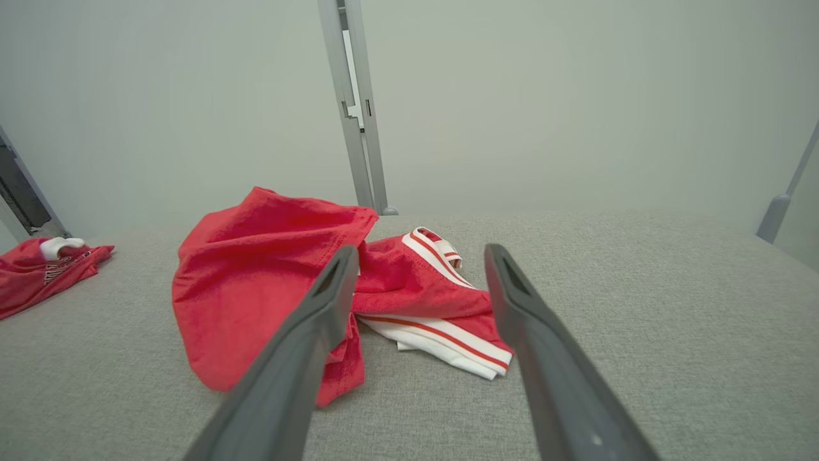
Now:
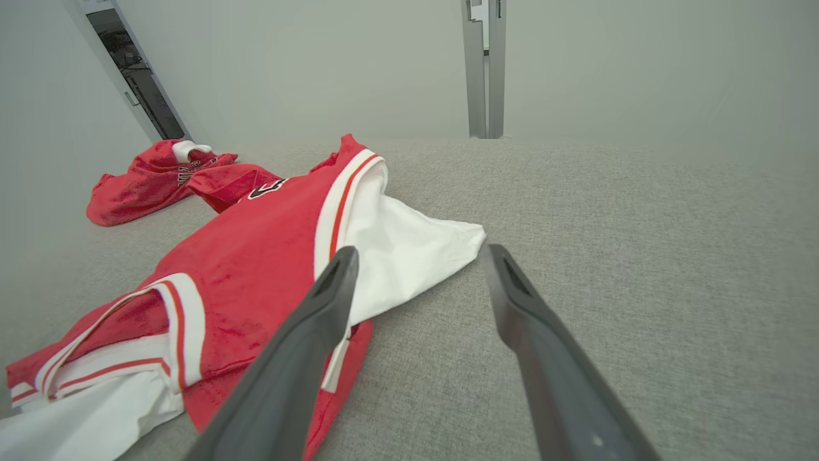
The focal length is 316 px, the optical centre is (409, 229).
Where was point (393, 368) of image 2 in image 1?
hidden
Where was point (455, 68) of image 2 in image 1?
[338, 153]
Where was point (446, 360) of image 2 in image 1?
hidden
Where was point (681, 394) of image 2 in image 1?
[460, 403]
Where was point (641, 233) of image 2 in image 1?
hidden
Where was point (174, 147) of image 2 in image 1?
[42, 246]
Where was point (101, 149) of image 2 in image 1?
out of view
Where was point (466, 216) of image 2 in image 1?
hidden
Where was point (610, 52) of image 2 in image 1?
[456, 141]
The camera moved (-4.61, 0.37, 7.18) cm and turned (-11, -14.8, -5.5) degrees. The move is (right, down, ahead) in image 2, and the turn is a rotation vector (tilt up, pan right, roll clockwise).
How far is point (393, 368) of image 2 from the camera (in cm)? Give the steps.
In image 1: hidden, so can't triangulate
Depth ~ 17.5 cm
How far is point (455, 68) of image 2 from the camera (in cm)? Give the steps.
In image 1: (338, 153)
Lens distortion: small
Without the rotation = (338, 153) rotated by (11, 14.8, 5.5) degrees = (430, 84)
Disparity in x = 430 - 455 = -25 px
Pixels from centre = 430 - 409 = 21 px
Depth = (focal length * move right - pixels from centre * move ahead) / disparity = (316 * (-4.61) - 21 * 7.18) / (-25) = (-1456.76 - 150.78) / (-25) = -1607.54 / (-25) = 64.3 cm
